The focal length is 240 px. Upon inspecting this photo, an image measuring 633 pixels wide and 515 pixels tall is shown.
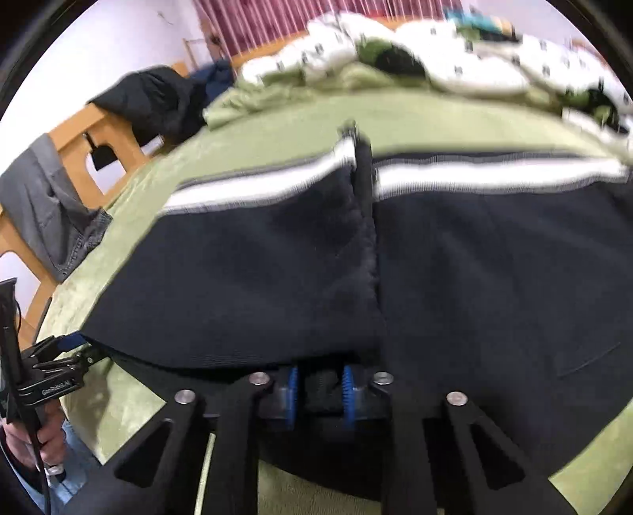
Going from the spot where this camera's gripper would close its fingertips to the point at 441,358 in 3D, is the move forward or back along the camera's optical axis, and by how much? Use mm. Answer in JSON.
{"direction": "back", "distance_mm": 30}

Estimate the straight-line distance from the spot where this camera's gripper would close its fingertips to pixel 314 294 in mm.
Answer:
24

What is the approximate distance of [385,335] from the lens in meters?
0.112

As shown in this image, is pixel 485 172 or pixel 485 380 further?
pixel 485 172

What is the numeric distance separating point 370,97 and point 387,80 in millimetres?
101

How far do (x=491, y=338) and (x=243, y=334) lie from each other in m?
0.129

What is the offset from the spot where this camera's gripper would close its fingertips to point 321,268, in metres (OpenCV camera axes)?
(-0.001, -0.037, 0.010)

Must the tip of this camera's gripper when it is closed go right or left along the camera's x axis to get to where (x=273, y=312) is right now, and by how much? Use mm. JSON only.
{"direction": "left", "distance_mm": 27}

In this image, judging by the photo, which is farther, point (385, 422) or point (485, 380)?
point (485, 380)

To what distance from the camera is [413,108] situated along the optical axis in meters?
0.370

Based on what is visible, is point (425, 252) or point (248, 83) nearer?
point (425, 252)

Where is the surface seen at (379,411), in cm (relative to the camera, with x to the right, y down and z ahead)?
(1.9, 4.6, 6.8)

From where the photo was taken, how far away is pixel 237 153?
0.416 meters

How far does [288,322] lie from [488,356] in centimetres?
10.3

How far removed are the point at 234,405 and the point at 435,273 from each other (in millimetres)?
119

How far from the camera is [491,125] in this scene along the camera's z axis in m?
0.285

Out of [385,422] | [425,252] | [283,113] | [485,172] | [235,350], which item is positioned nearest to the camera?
[385,422]

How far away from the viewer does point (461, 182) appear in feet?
0.559

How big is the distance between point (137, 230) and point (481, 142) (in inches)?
22.59

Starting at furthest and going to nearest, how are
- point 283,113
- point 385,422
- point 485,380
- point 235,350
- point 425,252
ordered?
point 283,113 > point 425,252 > point 235,350 > point 485,380 > point 385,422

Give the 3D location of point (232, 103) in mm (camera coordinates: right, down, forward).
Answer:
(-301, -565, 648)

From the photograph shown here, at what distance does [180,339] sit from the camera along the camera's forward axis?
0.412ft

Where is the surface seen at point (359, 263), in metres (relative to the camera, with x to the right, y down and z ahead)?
(0.022, -0.004, 0.137)

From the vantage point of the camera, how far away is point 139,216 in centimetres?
39.2

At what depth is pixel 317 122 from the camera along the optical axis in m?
0.415

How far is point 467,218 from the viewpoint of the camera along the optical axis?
146 mm

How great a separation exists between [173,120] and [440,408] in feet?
3.413
